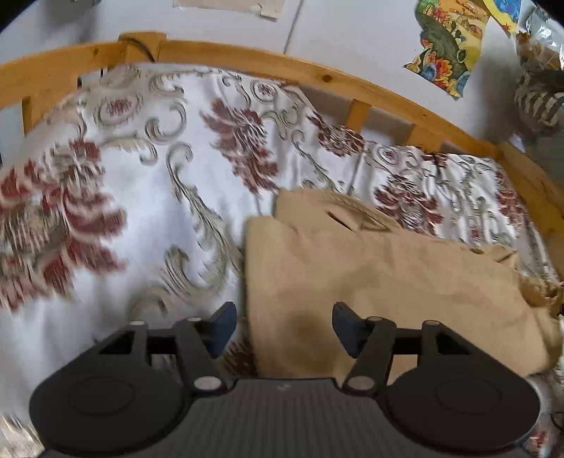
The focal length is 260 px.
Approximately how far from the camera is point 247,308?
222 mm

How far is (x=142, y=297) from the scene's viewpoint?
168 millimetres

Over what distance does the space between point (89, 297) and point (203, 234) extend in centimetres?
13.2

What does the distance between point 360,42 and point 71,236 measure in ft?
2.347

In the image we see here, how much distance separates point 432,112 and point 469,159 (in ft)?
0.569

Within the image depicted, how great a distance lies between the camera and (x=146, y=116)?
0.264 meters

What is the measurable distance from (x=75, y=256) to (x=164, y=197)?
4.44 inches

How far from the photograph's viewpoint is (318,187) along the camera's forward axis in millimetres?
428

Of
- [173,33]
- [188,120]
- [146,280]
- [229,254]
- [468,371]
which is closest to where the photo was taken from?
[468,371]

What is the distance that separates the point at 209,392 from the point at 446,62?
89.7cm

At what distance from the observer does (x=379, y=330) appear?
9.0cm

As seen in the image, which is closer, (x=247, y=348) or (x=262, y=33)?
(x=247, y=348)

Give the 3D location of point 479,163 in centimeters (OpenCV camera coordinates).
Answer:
(56.8, -23.7, 57.9)

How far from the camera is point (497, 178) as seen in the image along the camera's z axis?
1.789ft

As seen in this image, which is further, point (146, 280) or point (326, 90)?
point (326, 90)

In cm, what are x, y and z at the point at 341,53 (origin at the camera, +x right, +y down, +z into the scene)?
(14.3, -48.4, 52.1)

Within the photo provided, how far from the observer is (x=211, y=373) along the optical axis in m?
0.064

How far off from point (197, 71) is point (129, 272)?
368 millimetres

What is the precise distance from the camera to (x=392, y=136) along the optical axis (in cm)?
64.4

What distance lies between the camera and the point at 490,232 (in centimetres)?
48.3

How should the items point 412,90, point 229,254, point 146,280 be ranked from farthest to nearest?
point 412,90 → point 229,254 → point 146,280

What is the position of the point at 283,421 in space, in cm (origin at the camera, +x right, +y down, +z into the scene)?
(0.0, 3.8, 4.7)
